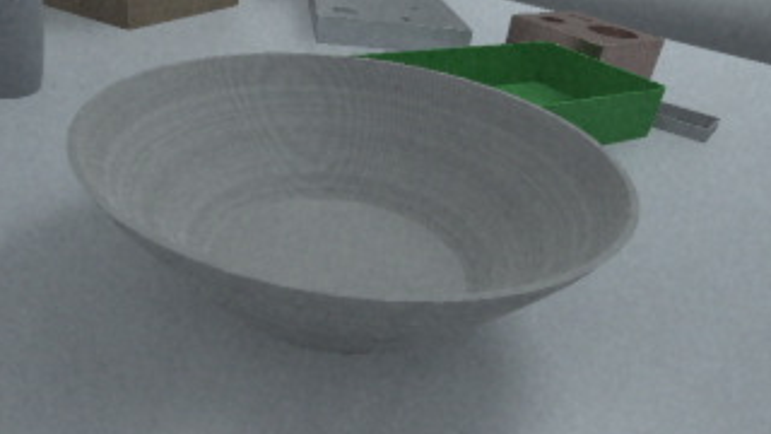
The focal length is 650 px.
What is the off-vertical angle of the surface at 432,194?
41°
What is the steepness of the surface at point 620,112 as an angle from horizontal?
90°
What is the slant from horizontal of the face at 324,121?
51°
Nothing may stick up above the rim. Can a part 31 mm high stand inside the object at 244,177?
yes
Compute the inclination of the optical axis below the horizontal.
29°
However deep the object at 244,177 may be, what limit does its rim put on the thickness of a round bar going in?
196 mm
